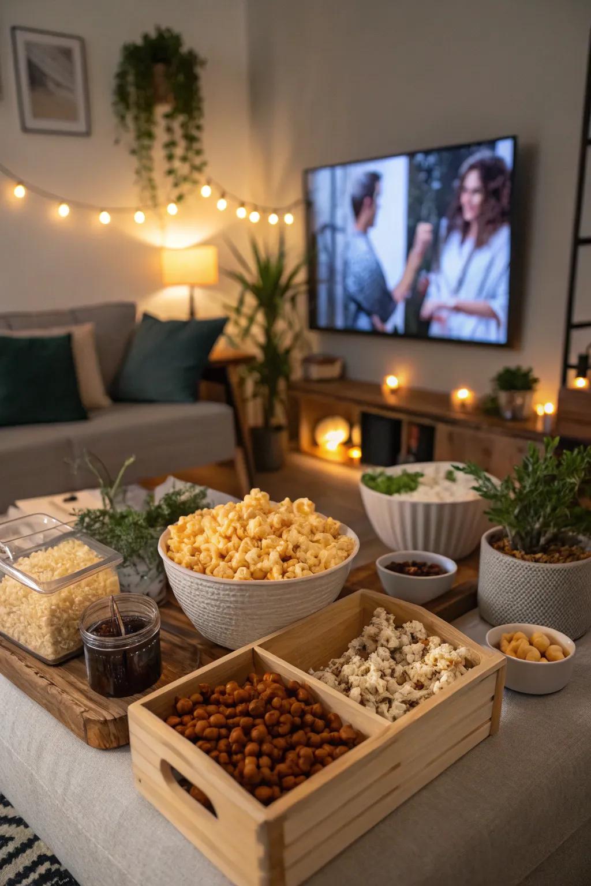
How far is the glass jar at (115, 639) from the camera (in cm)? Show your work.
Edges: (120, 592), (120, 698)
Real size ≈ 15.5 cm
Size in the image = 698 - 592 = 106 px
Focal length ≈ 710 px
Distance = focal length × real size / size in the image = 710 × 15.5 / 106 = 103.8 cm
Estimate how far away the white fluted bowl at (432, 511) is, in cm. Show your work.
Edges: (363, 507), (485, 507)
Real size ≈ 25.7 cm
Size in the image = 485 - 363 = 122 px
Distance = focal length × real size / size in the image = 710 × 25.7 / 122 = 149.6 cm
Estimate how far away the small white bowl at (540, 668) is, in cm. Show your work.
Edges: (486, 643), (575, 644)
Real size ≈ 13.6 cm
Size in the image = √((575 - 486)² + (644 - 643)²) = 89 px
Distance = focal length × real size / size in the image = 710 × 13.6 / 89 = 108.5 cm
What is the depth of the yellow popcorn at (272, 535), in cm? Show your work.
Edges: (165, 541), (355, 541)
Real size ≈ 30.1 cm
Size in the image = 355 - 165 = 190 px
Distance = focal length × real size / size in the image = 710 × 30.1 / 190 = 112.5 cm
